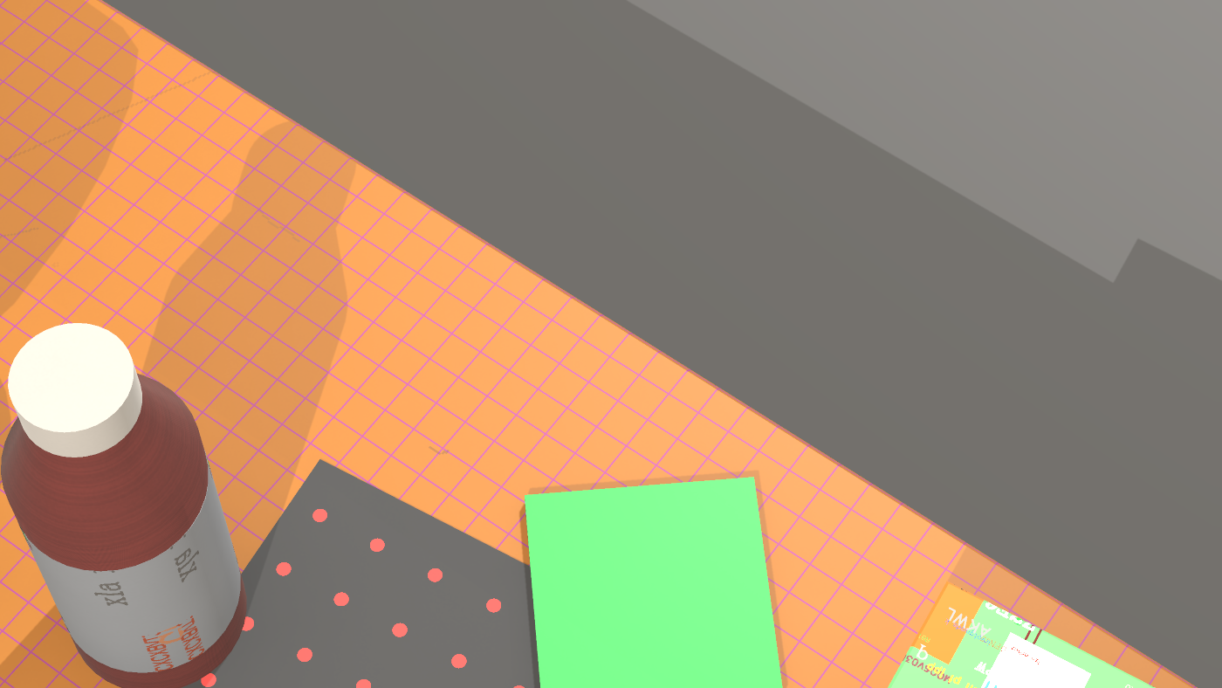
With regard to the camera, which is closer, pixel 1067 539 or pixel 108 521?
pixel 108 521

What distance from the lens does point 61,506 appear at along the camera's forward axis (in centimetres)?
60.7

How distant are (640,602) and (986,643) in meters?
0.119

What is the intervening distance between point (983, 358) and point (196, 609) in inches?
23.46

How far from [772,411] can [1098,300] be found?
0.311m

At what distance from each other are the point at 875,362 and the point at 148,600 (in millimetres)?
659

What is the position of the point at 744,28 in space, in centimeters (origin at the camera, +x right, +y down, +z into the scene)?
(6.0, -14.1, 109.8)

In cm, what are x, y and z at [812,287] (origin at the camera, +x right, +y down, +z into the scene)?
(10.1, -2.8, 123.4)

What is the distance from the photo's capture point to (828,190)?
1.156 meters

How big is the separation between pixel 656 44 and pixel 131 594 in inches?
22.55

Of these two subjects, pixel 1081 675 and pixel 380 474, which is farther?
pixel 380 474

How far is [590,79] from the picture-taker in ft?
3.990

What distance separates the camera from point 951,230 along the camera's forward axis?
1.116m

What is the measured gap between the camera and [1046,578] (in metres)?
1.309

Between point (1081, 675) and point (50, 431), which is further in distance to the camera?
point (1081, 675)

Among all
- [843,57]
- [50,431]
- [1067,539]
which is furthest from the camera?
[1067,539]

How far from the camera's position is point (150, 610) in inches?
25.63

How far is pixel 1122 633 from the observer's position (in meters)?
1.302

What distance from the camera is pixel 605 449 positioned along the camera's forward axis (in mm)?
738

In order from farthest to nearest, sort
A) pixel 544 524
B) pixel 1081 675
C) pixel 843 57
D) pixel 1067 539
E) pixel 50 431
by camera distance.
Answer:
pixel 1067 539
pixel 843 57
pixel 544 524
pixel 1081 675
pixel 50 431

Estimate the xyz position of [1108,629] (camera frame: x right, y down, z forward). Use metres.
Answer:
(0.265, 0.152, 1.308)

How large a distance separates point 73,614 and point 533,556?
0.134m

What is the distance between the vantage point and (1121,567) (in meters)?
1.251
